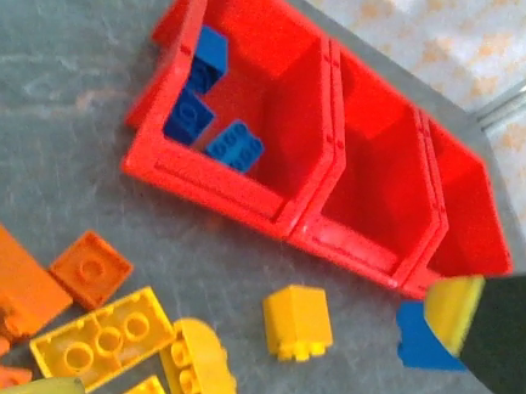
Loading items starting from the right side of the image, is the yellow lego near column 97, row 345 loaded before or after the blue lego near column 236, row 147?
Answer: after
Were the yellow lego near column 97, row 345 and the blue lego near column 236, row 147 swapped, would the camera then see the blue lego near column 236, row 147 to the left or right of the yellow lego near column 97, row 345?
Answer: left
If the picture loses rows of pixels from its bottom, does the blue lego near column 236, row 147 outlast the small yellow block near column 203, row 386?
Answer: yes
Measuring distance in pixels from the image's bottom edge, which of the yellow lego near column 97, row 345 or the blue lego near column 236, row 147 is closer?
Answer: the yellow lego
